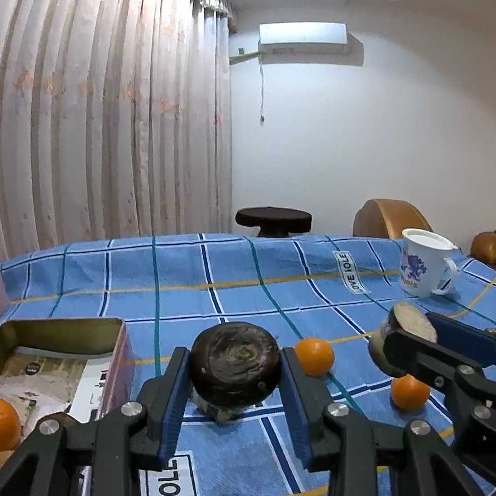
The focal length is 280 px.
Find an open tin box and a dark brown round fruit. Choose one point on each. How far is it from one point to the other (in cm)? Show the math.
Open tin box: pixel (120, 334), depth ~ 22.2 cm
Dark brown round fruit: pixel (236, 364), depth ~ 10.7 cm
Difference across the image ~ 9.6 cm
Depth difference = 22.2 - 10.7 = 11.5 cm
Total distance = sqrt(difference across the image**2 + depth difference**2) = sqrt(9.6**2 + 11.5**2) = 15.0 cm
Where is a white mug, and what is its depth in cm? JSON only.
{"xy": [424, 265], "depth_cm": 37.6}
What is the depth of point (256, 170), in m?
2.529
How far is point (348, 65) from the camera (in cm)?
183.2
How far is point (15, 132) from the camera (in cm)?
69.7
